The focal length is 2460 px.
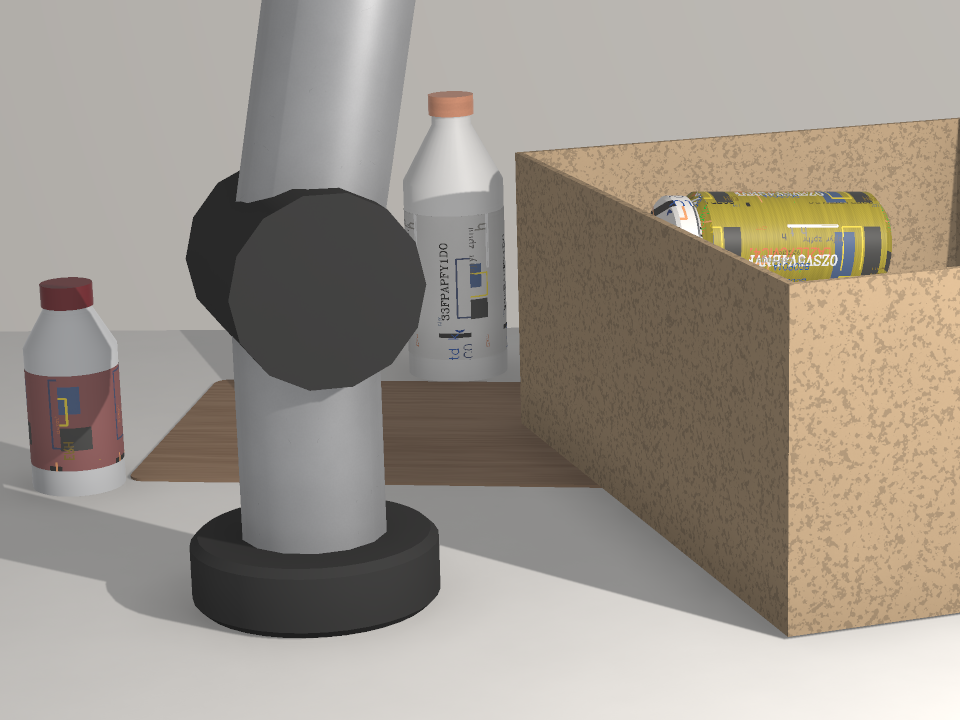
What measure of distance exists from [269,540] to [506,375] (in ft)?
1.560

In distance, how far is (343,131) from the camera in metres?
1.149

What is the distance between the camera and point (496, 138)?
13.714 feet

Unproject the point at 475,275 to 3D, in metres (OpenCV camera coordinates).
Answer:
(-0.003, -0.056, 1.624)

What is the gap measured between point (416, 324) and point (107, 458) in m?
0.320

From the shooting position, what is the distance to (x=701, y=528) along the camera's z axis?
4.115 feet

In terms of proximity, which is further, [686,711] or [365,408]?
[365,408]

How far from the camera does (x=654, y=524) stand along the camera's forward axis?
1320mm

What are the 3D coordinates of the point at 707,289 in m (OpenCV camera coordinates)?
(0.112, -0.035, 1.214)

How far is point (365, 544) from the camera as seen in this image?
1.205 metres

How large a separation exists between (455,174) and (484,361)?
0.128 metres

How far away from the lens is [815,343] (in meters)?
1.130

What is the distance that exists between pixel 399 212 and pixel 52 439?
2892 mm

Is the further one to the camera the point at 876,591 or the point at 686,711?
the point at 876,591

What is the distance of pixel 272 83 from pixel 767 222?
0.382m

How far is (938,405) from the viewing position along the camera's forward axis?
3.794ft

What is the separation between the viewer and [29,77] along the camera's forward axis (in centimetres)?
448.8

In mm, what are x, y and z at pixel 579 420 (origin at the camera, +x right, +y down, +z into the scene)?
(57, 35, 1423)

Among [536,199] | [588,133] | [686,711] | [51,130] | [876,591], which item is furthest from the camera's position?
[51,130]

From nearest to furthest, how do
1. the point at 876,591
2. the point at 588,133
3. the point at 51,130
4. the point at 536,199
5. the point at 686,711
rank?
the point at 686,711
the point at 876,591
the point at 536,199
the point at 588,133
the point at 51,130

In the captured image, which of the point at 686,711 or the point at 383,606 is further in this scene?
the point at 383,606

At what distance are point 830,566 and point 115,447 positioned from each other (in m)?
0.460

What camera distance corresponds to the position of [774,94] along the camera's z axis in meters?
3.983
